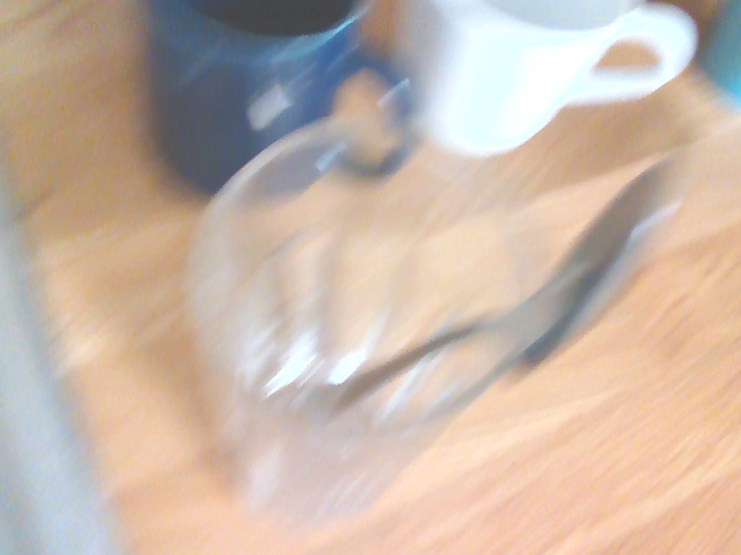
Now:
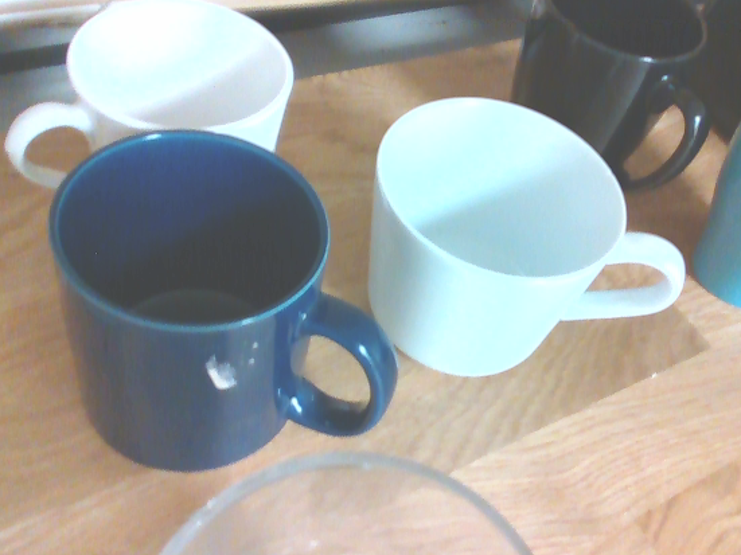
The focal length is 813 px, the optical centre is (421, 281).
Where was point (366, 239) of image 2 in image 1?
[394, 22]
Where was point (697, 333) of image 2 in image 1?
[692, 127]
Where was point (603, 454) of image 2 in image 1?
[590, 223]
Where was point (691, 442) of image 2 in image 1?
[669, 220]
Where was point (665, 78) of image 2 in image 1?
out of view
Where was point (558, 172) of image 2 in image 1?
out of view
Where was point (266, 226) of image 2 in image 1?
out of view
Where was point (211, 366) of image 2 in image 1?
[263, 97]
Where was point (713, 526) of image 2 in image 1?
[678, 286]
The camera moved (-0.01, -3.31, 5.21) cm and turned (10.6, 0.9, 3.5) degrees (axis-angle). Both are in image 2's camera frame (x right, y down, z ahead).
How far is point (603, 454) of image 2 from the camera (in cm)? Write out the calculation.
In image 1: (590, 223)
Lens distortion: small
Corrected for the turn = (590, 223) rotated by (-10.6, -0.9, -3.5) degrees = (578, 364)
Disparity in y = 364 - 454 = -90 px
Pixels from centre = 364 - 281 = 83 px
Depth = (focal length * move down - pixels from centre * move ahead) / disparity = (813 * (-3.31) - 83 * 5.21) / (-90) = (-2691.03 - 432.43) / (-90) = -3123.46 / (-90) = 34.7 cm
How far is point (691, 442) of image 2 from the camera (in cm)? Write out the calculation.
In image 1: (669, 220)
Lens distortion: small
Corrected for the turn = (669, 220) rotated by (-10.6, -0.9, -3.5) degrees = (656, 356)
Disparity in y = 356 - 442 = -86 px
Pixels from centre = 356 - 281 = 75 px
Depth = (focal length * move down - pixels from centre * move ahead) / disparity = (813 * (-3.31) - 75 * 5.21) / (-86) = (-2691.03 - 390.75) / (-86) = -3081.78 / (-86) = 35.8 cm
